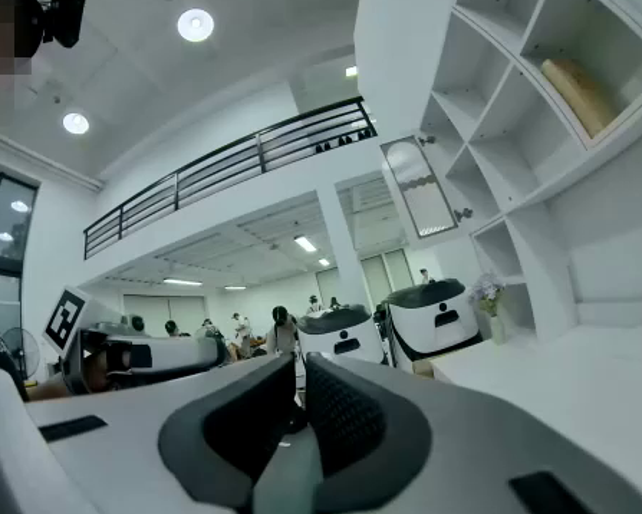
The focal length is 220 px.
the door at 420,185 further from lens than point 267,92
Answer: no
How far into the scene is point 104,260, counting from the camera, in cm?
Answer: Point 104,260 sits about 315.2 centimeters away.
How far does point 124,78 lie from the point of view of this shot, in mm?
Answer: Close to 2185 millimeters.
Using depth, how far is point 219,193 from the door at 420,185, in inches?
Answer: Just about 103.2 inches.
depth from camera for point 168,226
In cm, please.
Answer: About 287.5 centimeters from the camera.
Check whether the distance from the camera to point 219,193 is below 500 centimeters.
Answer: yes
